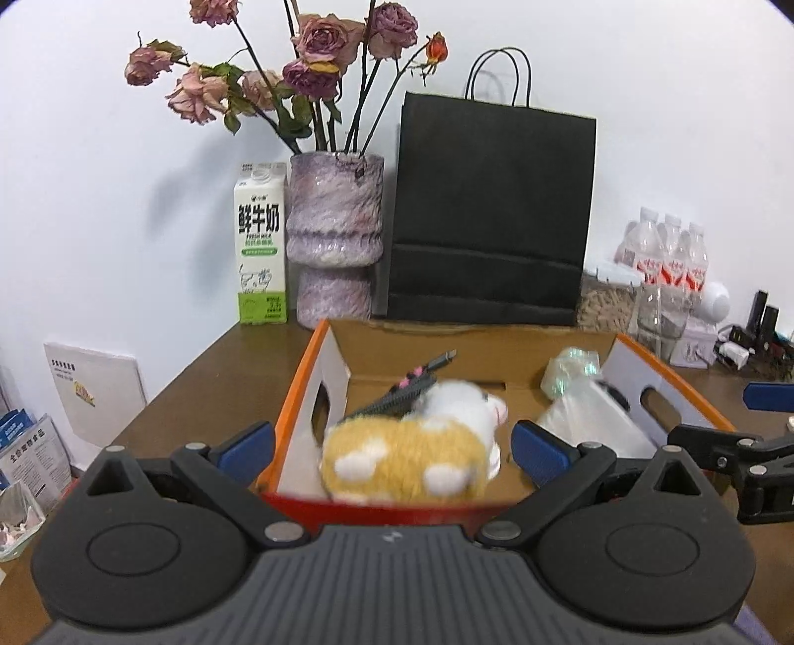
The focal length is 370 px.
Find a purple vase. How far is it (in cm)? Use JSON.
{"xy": [335, 223], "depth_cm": 43.8}
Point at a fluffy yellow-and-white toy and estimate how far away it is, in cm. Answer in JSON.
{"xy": [439, 453], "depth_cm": 19.5}
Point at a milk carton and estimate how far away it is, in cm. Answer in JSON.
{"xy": [260, 191], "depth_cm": 45.9}
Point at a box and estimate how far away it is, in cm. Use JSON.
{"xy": [351, 361], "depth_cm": 37.6}
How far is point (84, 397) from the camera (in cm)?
75.5
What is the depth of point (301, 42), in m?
0.283
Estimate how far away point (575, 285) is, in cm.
45.3
